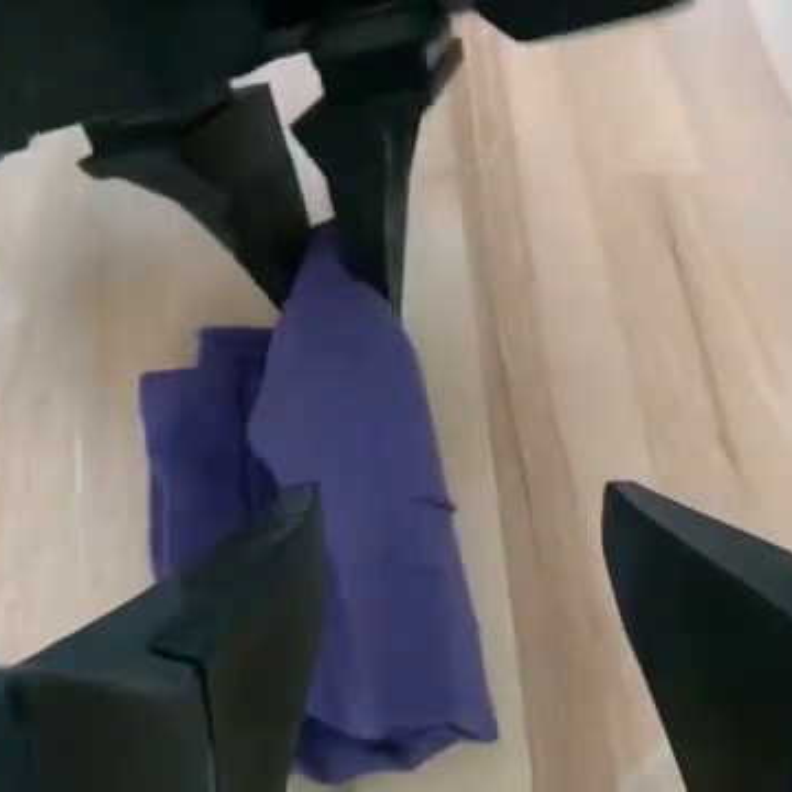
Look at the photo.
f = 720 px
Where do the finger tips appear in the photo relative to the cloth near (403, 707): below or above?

Above.

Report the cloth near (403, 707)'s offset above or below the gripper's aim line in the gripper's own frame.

Down: 0.056 m.

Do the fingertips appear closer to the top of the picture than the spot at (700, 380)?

No.

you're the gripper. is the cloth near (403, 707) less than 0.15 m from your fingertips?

Yes.

